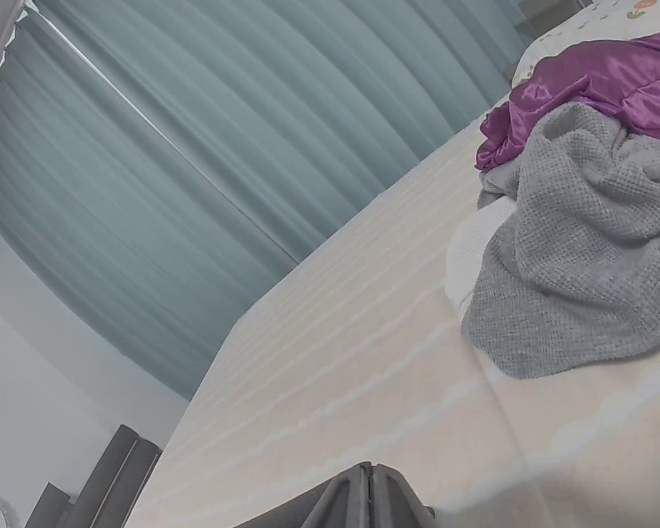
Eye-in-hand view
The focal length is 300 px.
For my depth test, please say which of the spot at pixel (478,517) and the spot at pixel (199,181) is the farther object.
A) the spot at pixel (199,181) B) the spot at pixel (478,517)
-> A
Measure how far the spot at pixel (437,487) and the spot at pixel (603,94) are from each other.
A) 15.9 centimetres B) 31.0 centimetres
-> B
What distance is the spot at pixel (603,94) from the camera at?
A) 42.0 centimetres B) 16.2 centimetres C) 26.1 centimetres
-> B
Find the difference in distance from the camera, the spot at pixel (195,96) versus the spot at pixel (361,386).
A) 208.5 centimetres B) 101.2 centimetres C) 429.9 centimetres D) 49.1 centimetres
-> B
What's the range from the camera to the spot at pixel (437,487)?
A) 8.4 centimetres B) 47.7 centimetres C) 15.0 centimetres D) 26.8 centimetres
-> C
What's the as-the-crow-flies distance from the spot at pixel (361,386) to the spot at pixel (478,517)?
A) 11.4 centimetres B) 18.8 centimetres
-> B
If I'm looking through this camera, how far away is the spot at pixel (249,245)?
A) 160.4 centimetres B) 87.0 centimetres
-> A
